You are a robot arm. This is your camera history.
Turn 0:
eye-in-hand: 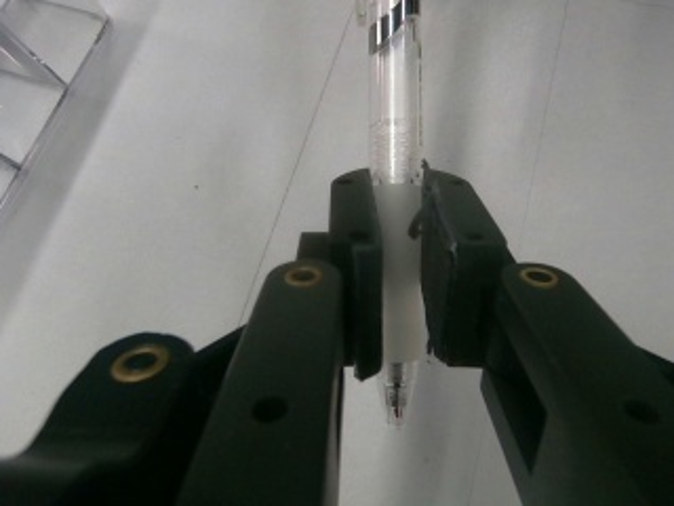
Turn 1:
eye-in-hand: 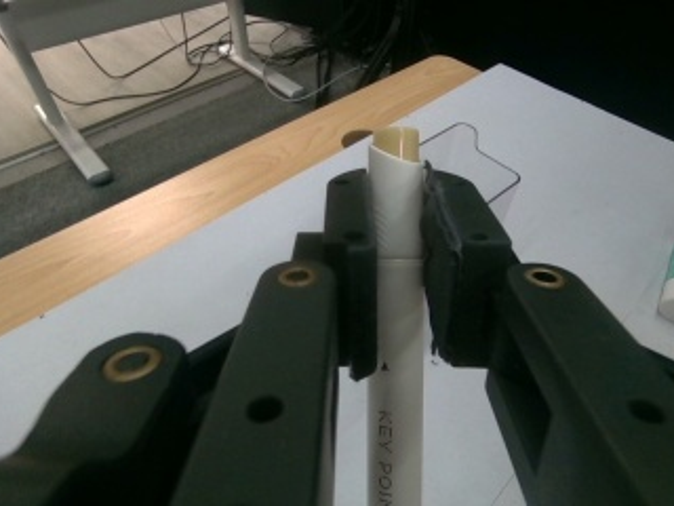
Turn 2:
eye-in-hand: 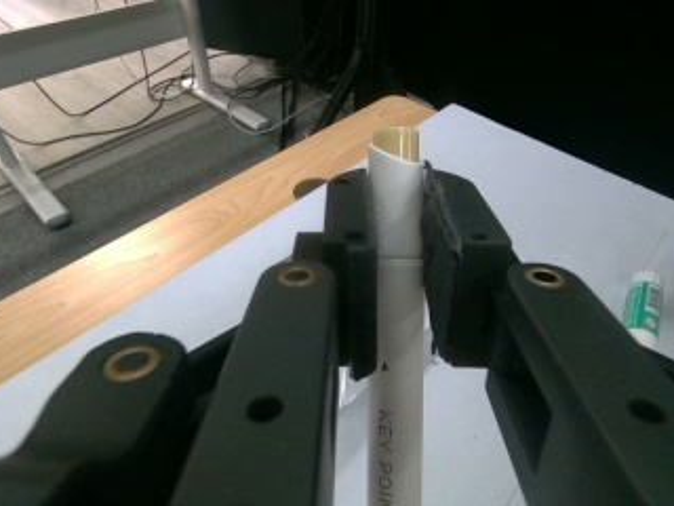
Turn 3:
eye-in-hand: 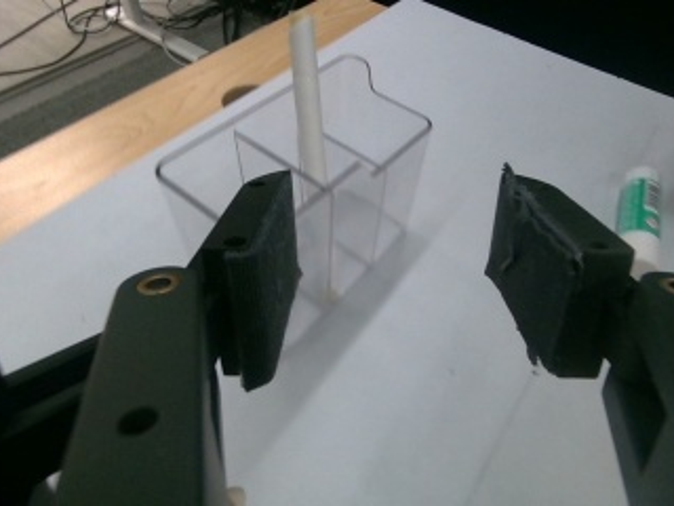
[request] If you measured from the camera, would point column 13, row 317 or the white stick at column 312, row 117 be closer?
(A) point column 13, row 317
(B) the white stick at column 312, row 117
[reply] (B)
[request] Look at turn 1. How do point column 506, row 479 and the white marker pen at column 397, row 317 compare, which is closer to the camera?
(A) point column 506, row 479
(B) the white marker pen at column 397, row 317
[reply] (B)
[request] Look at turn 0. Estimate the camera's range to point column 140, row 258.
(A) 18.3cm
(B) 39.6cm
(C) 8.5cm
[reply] (A)
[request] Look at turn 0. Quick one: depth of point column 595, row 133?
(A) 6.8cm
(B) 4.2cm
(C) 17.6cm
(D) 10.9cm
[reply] (C)
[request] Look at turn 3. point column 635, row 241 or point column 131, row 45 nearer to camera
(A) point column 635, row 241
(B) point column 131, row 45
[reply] (A)
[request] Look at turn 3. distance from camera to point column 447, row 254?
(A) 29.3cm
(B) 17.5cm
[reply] (A)
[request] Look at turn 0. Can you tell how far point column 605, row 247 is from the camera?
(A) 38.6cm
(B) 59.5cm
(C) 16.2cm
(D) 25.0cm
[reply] (C)
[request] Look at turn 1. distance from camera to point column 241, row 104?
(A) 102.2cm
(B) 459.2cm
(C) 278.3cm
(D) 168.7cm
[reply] (D)
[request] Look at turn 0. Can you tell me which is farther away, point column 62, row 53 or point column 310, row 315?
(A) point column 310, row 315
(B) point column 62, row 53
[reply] (B)
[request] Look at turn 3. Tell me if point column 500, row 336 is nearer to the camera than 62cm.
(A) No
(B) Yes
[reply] (B)
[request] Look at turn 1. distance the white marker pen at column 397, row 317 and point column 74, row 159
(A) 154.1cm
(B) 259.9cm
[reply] (A)
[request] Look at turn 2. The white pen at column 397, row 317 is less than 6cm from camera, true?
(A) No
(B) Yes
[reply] (A)
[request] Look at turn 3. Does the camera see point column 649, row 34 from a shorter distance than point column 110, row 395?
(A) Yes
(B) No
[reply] (B)
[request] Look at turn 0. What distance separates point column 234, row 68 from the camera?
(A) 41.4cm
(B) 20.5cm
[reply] (B)
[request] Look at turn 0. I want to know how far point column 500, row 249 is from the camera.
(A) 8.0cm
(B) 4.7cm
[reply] (A)
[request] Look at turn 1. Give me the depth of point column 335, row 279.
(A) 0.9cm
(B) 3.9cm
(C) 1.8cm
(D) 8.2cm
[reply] (D)
